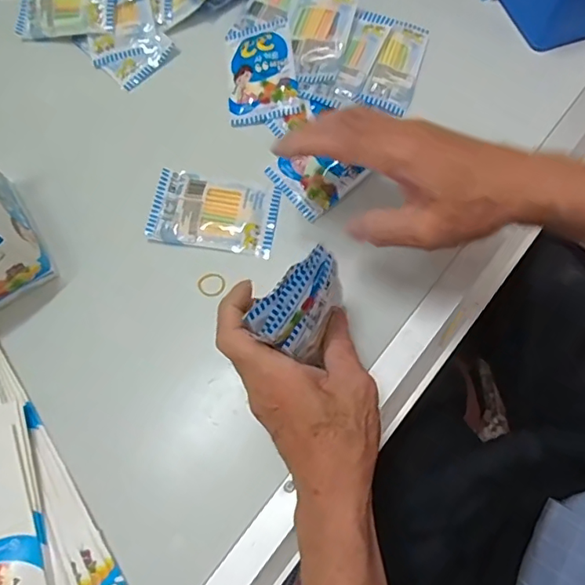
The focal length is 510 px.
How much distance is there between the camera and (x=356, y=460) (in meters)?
0.305

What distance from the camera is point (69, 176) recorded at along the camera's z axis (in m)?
0.573

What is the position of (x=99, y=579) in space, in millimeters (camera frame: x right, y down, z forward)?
(-128, 192, 351)

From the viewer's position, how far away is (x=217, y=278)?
41.5cm

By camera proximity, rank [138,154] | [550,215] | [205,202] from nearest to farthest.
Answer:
[550,215] → [205,202] → [138,154]

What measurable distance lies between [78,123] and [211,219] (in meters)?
0.251

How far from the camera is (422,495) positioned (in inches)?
16.94

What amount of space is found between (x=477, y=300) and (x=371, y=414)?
177 millimetres

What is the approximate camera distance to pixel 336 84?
1.465ft

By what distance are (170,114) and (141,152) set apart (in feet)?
0.177

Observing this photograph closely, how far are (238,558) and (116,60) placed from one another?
1.529 feet

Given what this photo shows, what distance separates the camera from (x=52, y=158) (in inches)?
22.33

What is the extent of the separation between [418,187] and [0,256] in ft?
0.939

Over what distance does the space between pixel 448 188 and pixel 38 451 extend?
33.4 centimetres

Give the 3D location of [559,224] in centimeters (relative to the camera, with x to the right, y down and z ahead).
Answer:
(16.0, -4.1, 29.9)

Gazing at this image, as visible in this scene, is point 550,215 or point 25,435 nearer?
point 550,215

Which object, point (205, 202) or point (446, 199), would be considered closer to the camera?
point (446, 199)

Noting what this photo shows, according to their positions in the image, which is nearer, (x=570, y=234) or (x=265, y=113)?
(x=570, y=234)

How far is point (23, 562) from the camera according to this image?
1.138 feet

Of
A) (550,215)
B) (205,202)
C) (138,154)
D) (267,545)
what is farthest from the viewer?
(138,154)

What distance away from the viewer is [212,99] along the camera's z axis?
565 mm

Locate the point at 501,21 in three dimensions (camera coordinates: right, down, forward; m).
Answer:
(0.200, -0.259, 0.480)

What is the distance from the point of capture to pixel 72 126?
0.568 metres
